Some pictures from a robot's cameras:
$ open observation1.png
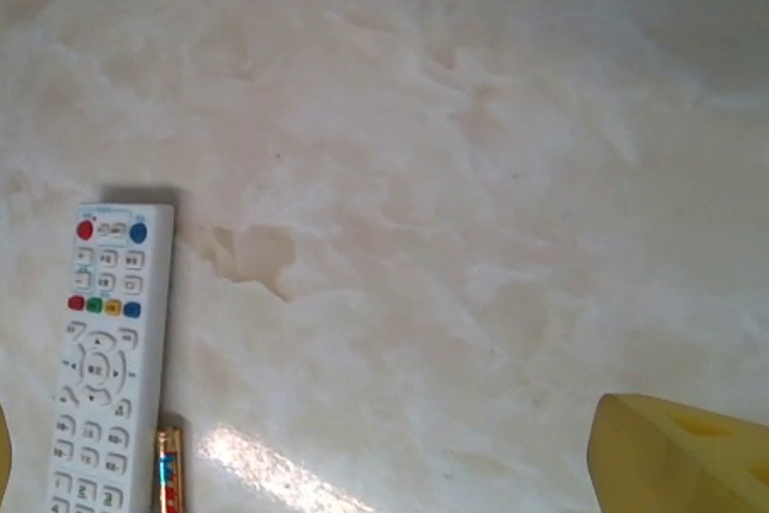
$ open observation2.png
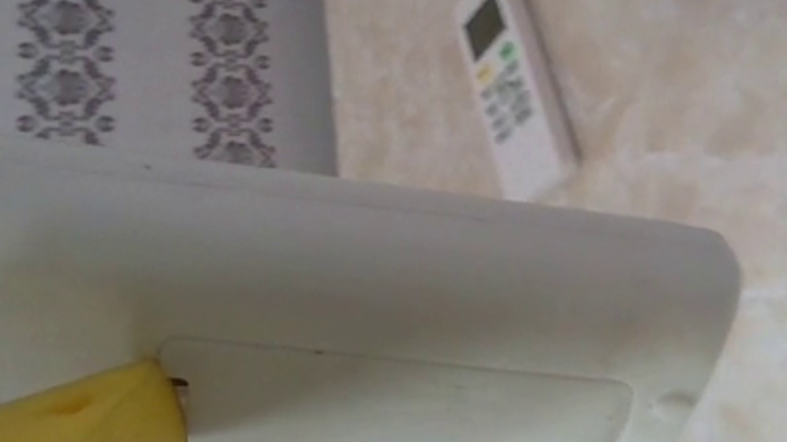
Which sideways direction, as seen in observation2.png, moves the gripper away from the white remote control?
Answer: left
